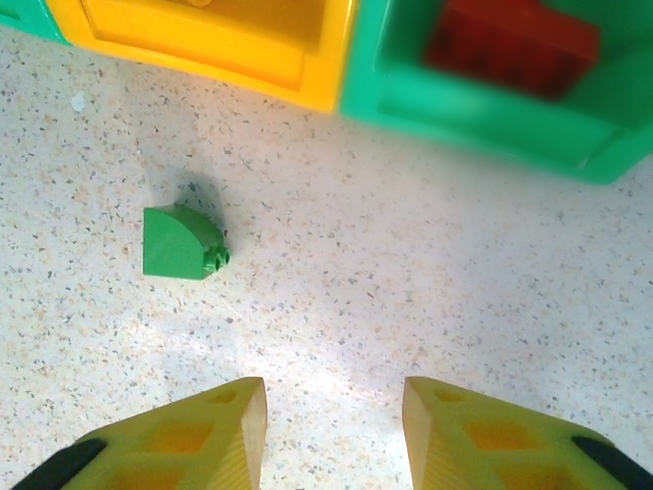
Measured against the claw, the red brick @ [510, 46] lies right.
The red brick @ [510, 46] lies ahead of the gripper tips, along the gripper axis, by 11 cm.
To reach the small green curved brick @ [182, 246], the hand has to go left.
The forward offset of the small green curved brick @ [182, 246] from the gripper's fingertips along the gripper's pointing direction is 10 cm.
